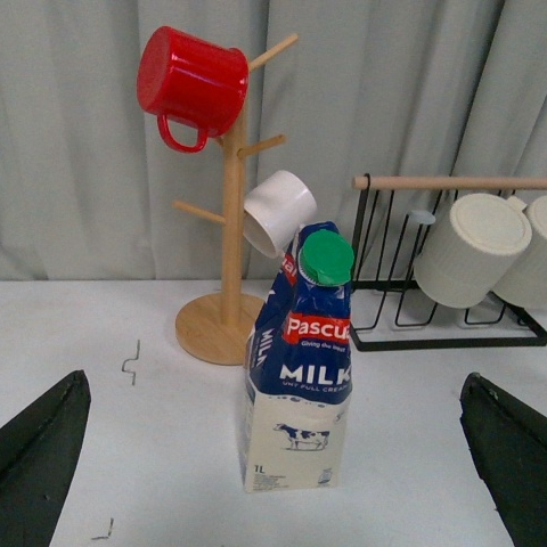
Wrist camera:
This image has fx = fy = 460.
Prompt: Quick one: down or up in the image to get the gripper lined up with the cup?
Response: up

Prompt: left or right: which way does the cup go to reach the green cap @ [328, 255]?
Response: right

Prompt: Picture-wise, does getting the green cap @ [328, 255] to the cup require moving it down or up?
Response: up

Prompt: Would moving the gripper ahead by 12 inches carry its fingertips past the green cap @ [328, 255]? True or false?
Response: true

